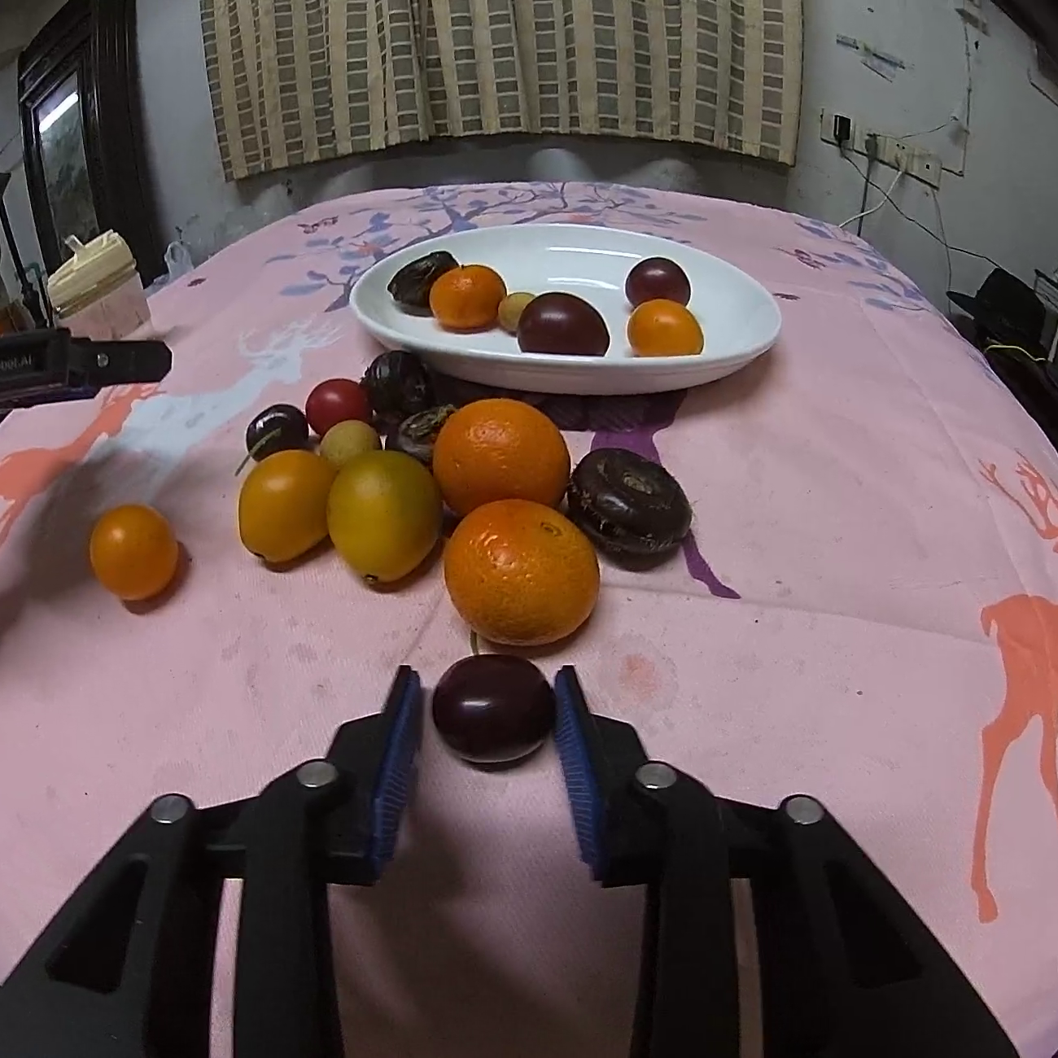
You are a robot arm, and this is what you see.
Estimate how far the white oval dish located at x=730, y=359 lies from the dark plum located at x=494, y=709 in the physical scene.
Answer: 7.0 inches
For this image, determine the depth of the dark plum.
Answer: 4.3 inches
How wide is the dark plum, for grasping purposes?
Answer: 1.1 inches
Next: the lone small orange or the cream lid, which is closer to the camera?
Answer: the lone small orange
